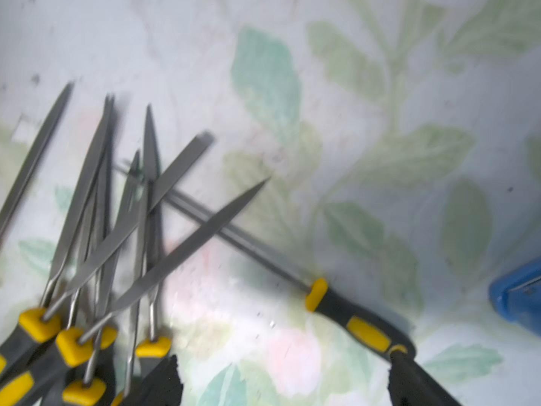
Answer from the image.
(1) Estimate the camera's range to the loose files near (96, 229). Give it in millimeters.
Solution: about 138mm
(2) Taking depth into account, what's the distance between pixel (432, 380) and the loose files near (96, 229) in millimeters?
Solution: about 161mm
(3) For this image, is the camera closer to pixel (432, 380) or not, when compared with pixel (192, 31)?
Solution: yep
